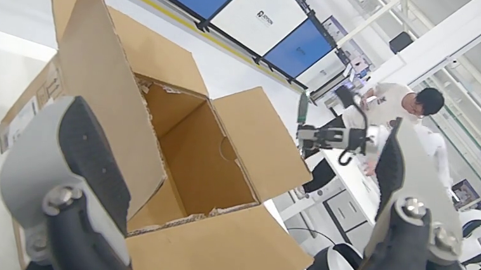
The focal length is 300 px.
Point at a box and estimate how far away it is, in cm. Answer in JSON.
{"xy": [199, 161], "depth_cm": 61.2}
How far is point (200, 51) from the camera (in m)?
3.253
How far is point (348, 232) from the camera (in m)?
3.112
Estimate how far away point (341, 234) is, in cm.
308.7
